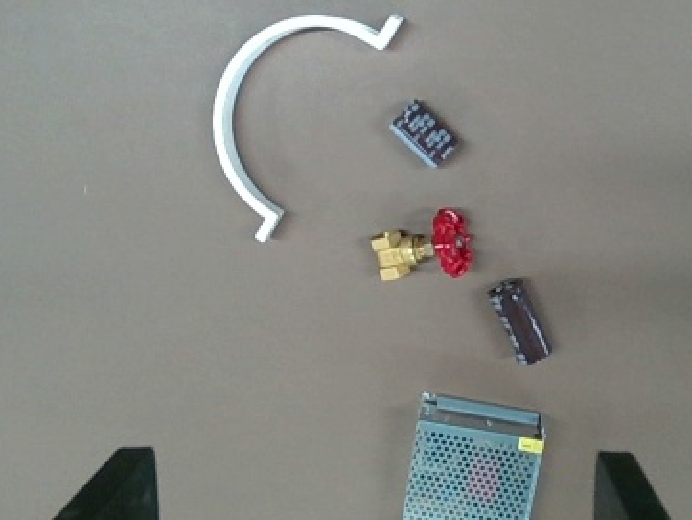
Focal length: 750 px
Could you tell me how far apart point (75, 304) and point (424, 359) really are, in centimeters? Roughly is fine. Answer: roughly 30 cm
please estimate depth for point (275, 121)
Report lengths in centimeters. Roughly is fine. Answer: roughly 58 cm
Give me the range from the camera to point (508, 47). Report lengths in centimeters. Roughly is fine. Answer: roughly 54 cm
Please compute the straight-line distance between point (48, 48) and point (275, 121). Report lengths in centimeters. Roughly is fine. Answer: roughly 19 cm
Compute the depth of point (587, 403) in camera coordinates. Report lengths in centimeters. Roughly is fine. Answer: roughly 59 cm
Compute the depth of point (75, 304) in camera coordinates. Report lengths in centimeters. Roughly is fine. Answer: roughly 65 cm
